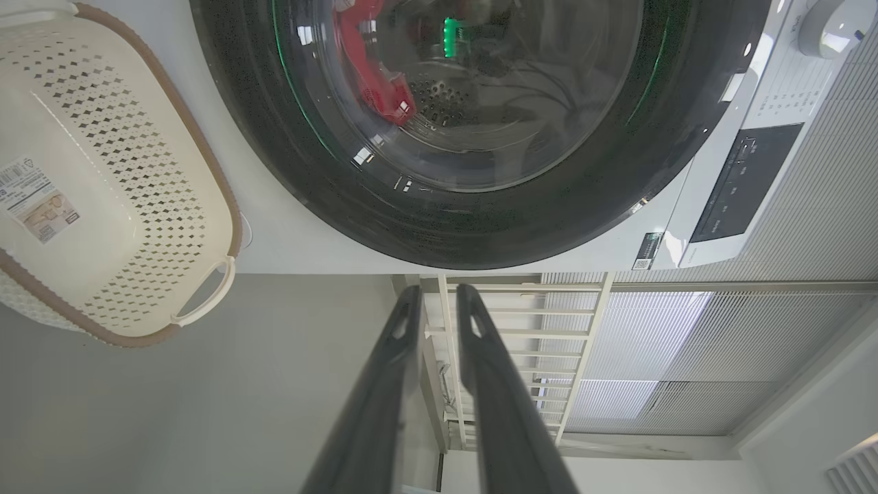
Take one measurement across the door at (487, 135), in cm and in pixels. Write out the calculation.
Physical size ≈ 46.3 cm
Opposite edges: (244, 135), (710, 135)
Size in the image = 710 - 244 = 466 px
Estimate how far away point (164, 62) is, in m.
0.34
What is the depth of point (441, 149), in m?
0.42
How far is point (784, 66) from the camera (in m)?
0.30
